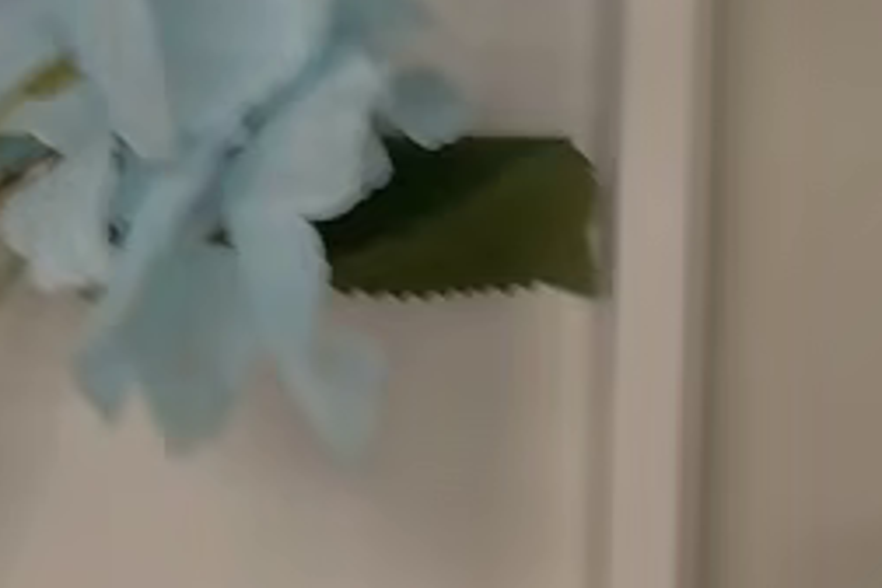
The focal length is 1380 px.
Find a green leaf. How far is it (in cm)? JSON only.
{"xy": [488, 215], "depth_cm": 25.0}
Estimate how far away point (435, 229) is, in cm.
24.8
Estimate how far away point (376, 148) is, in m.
0.197
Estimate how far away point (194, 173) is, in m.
0.192
